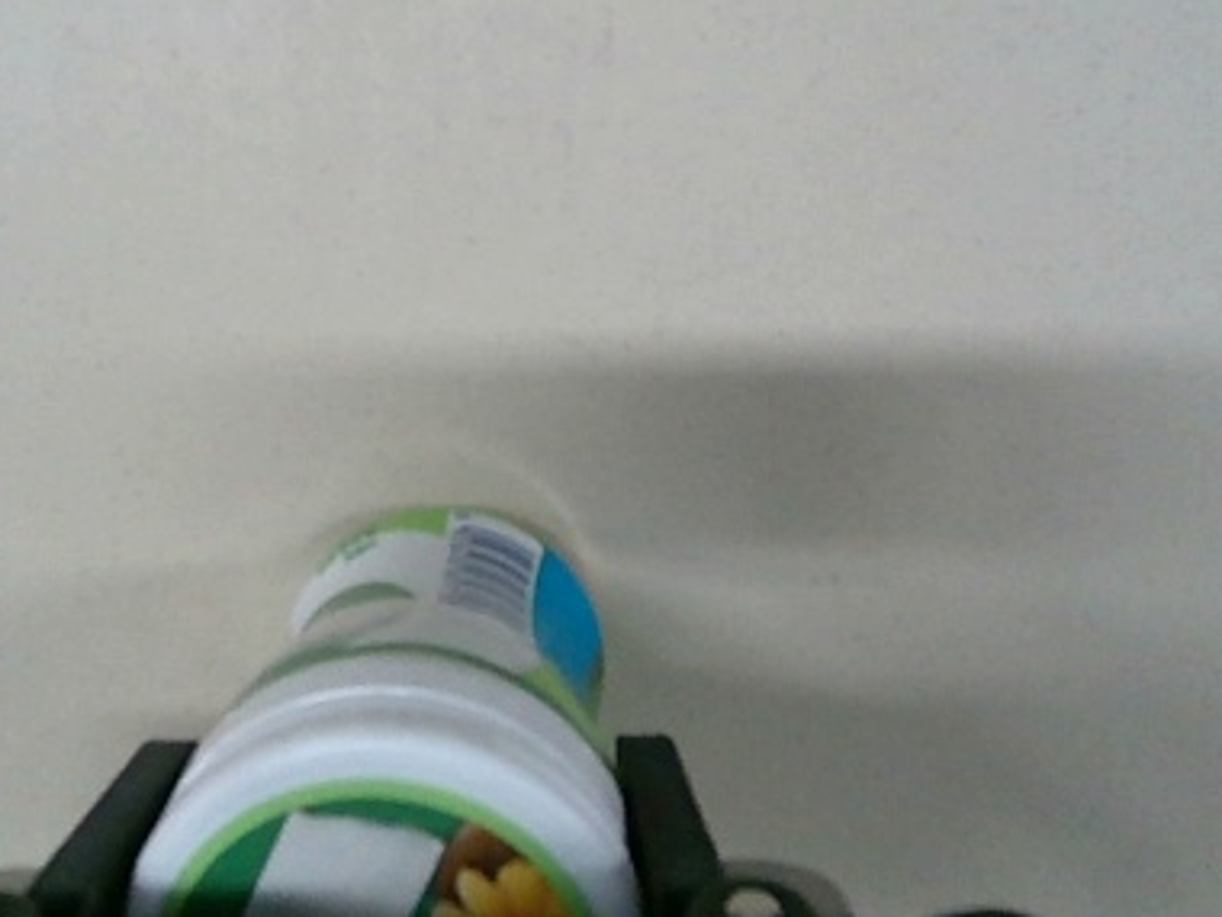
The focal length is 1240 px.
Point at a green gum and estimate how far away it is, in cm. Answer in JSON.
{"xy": [413, 851], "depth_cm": 11.9}
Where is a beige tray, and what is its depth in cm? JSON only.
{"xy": [889, 226], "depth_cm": 19.6}
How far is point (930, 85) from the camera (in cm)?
19.3
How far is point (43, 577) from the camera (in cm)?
20.8
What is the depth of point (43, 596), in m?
0.209
